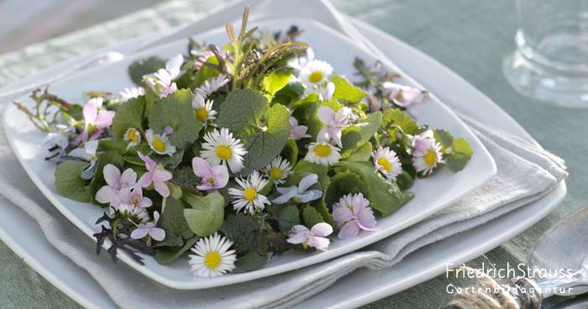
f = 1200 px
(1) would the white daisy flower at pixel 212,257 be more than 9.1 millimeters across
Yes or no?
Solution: yes
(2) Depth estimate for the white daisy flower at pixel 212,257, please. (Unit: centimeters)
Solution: That's 53.2 centimeters.
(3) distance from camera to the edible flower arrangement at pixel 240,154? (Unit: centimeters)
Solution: Depth: 55.0 centimeters.
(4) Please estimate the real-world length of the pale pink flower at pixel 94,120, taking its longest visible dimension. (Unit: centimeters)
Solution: 2.7 centimeters end to end.
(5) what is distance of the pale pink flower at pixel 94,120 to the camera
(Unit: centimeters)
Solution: Looks like 61.4 centimeters.
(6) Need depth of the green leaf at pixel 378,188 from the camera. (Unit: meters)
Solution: Roughly 0.562 meters from the viewpoint.
